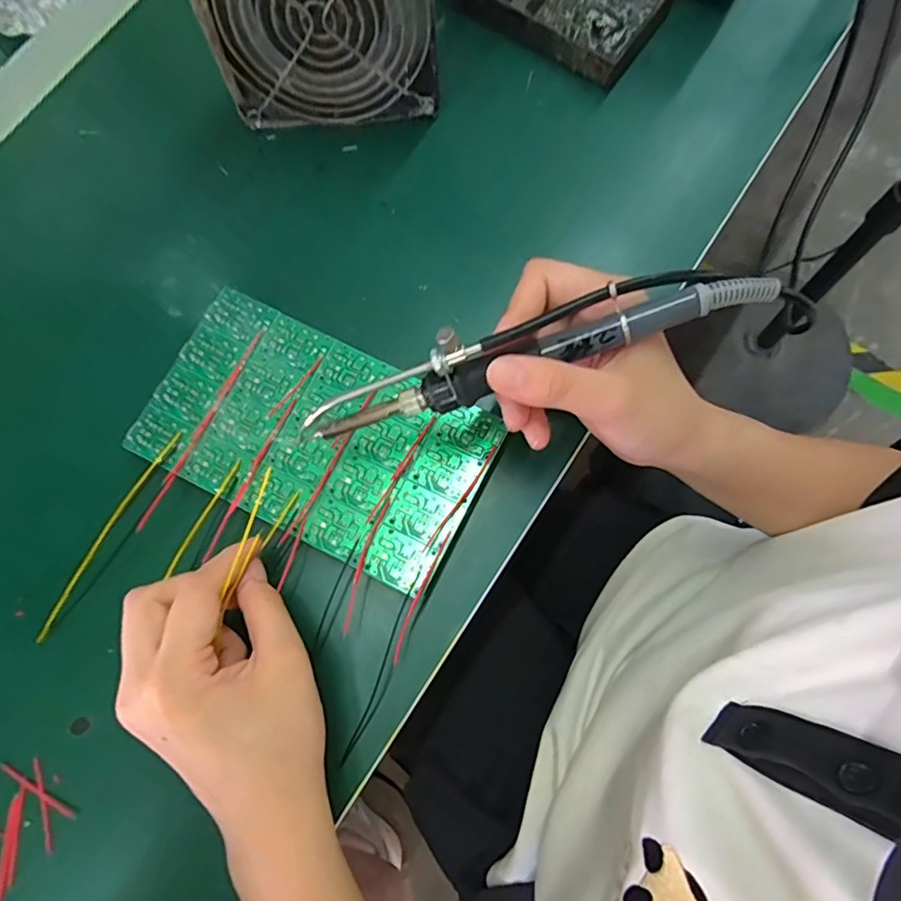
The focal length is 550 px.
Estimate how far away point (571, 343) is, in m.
0.217
